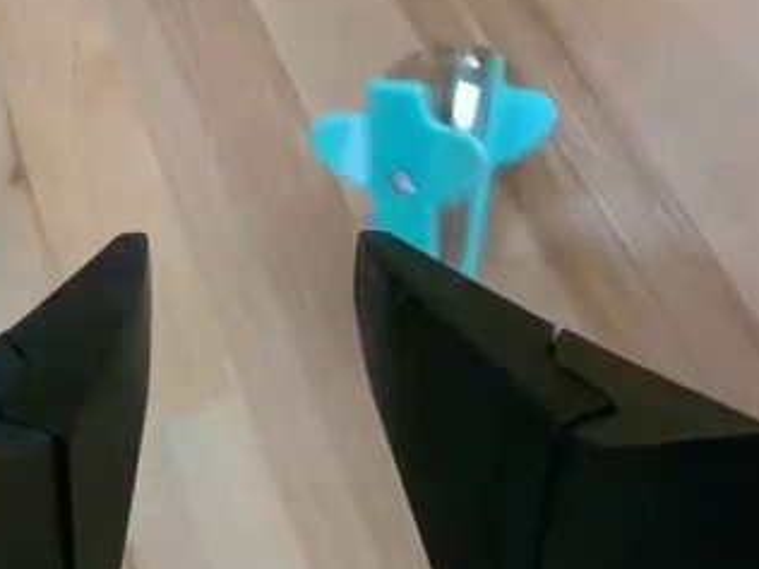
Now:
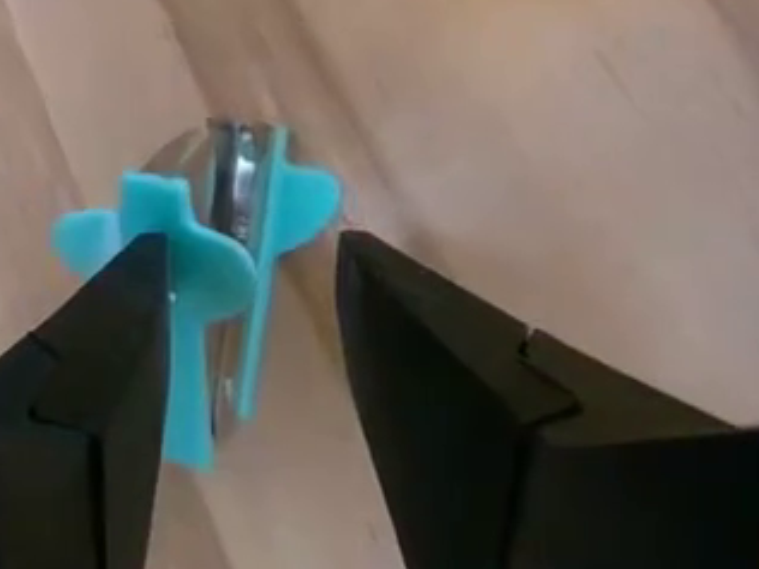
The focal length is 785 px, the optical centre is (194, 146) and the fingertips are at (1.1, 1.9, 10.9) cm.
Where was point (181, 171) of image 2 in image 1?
[418, 78]
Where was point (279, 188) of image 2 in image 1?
[499, 107]
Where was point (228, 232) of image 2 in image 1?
[458, 131]
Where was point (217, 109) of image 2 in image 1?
[429, 40]
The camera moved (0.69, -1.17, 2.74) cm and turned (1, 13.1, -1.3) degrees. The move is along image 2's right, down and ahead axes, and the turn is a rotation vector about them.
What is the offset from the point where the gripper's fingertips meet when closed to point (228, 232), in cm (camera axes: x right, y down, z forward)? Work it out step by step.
In image 1: (458, 131)
Lens distortion: small
With the camera's turn undone = (458, 131) rotated by (-1, -13.1, 1.3) degrees = (270, 149)
Parallax in y = 149 - 232 = -83 px
Pixels from centre = 149 - 146 = 3 px
Depth = (focal length * move down - pixels from centre * move ahead) / parallax = (785 * (-1.17) - 3 * 2.74) / (-83) = (-918.45 - 8.22) / (-83) = -926.67 / (-83) = 11.2 cm
Right of the camera = (x - centre x) * depth / focal length = (228 - 194) * 11.2 / 785 = 0.5 cm
Down from the camera = (y - centre y) * depth / focal length = (232 - 146) * 11.2 / 785 = 1.2 cm
Offset = (right, down, depth) - fingertips = (0.5, 1.2, 11.2) - (1.1, 1.9, 10.9) = (-0.6, -0.7, 0.3) cm
Between the fingers? yes
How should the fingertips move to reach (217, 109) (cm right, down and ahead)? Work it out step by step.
In image 1: (429, 40)
Lens distortion: small
With the camera's turn undone = (429, 40) rotated by (-1, -13.1, 1.3) degrees = (245, 61)
Parallax in y = 61 - 109 = -48 px
Pixels from centre = 61 - 146 = -85 px
Depth = (focal length * move down - pixels from centre * move ahead) / parallax = (785 * (-1.17) - (-85) * 2.74) / (-48) = (-918.45 - (-232.9)) / (-48) = -685.55 / (-48) = 14.3 cm
Right of the camera = (x - centre x) * depth / focal length = (217 - 194) * 14.3 / 785 = 0.4 cm
Down from the camera = (y - centre y) * depth / focal length = (109 - 146) * 14.3 / 785 = -0.7 cm
Offset = (right, down, depth) - fingertips = (0.4, -0.7, 14.3) - (1.1, 1.9, 10.9) = (-0.7, -2.6, 3.4) cm
Between the fingers? no
